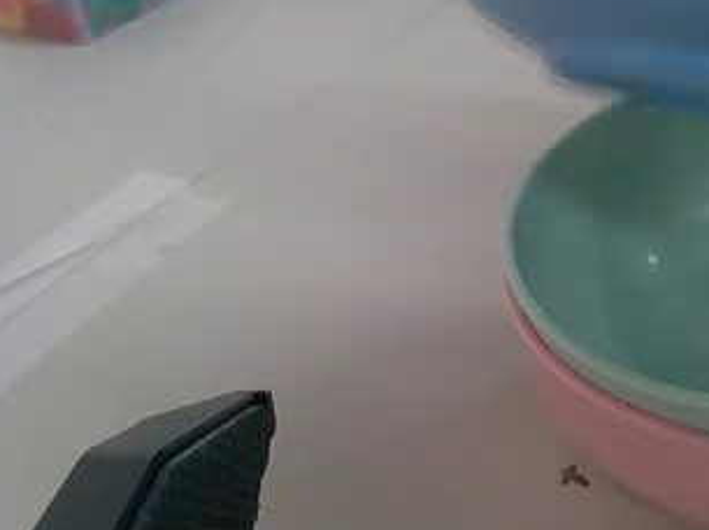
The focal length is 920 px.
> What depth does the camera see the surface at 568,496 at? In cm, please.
23 cm
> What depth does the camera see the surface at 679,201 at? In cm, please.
26 cm
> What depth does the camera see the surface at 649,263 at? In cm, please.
26 cm
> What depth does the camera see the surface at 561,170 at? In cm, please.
24 cm
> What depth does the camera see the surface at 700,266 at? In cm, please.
26 cm
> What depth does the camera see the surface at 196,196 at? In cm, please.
41 cm
